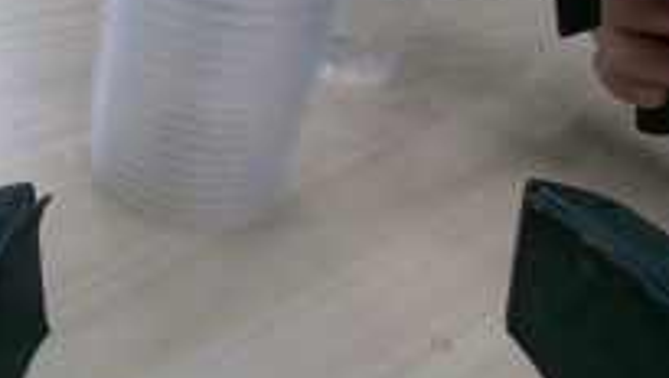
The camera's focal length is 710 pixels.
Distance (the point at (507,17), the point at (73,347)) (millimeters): 346
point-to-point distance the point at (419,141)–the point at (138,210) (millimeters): 133
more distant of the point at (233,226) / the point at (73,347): point at (233,226)
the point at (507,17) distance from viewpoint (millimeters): 445
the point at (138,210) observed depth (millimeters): 221
